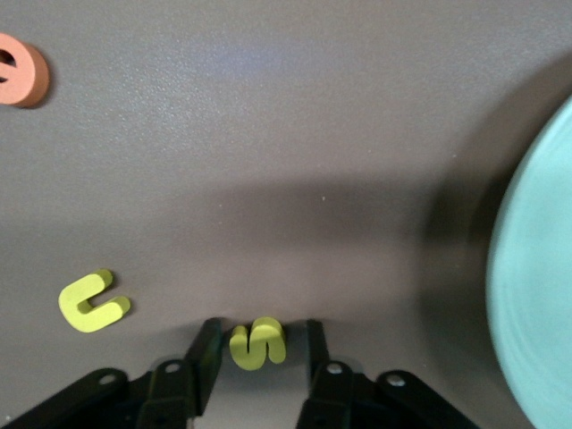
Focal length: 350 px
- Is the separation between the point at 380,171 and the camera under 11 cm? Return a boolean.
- false
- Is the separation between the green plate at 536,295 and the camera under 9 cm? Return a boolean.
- false
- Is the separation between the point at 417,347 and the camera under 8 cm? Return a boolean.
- false
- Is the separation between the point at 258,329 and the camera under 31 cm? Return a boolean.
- true
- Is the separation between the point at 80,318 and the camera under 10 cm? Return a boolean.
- false
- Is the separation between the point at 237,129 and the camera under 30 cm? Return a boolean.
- true
